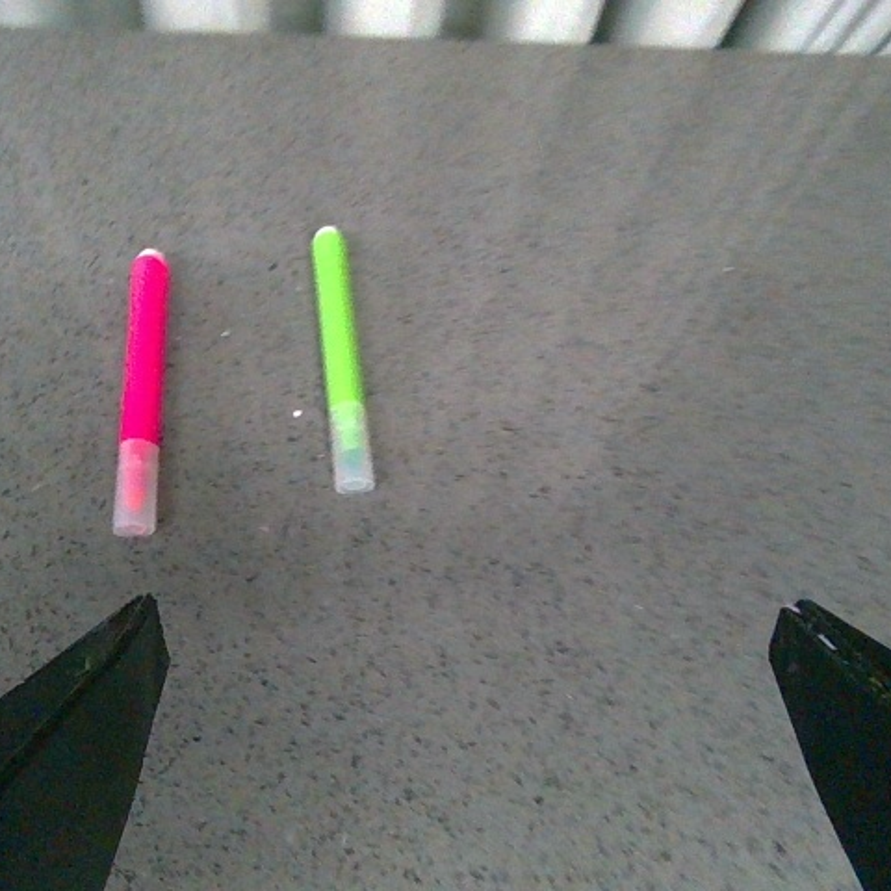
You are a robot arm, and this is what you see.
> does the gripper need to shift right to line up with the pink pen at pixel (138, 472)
No.
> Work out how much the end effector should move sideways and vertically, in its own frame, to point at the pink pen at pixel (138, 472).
107 millimeters left; 77 millimeters down.
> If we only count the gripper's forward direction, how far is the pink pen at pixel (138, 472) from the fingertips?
163 millimeters.
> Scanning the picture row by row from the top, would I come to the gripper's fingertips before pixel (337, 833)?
Yes.
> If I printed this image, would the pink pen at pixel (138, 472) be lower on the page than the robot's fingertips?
No.
